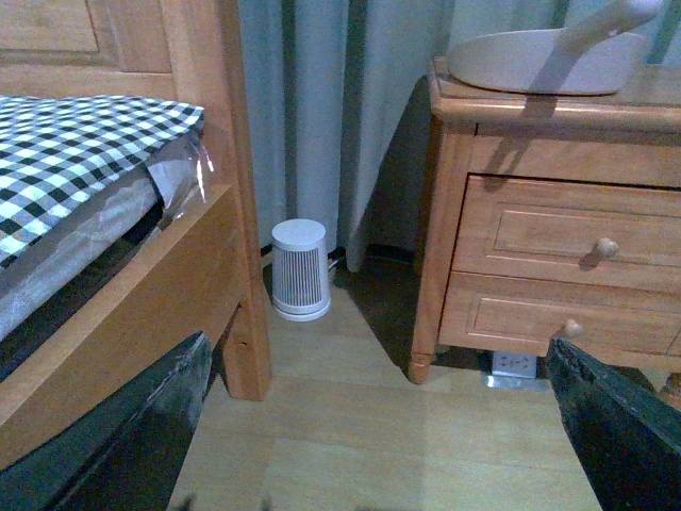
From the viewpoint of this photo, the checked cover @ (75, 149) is 30 centimeters away.
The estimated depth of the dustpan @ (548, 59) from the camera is 46 centimeters.
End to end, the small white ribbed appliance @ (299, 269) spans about 22 centimeters.
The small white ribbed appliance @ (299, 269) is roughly 12 centimeters across.
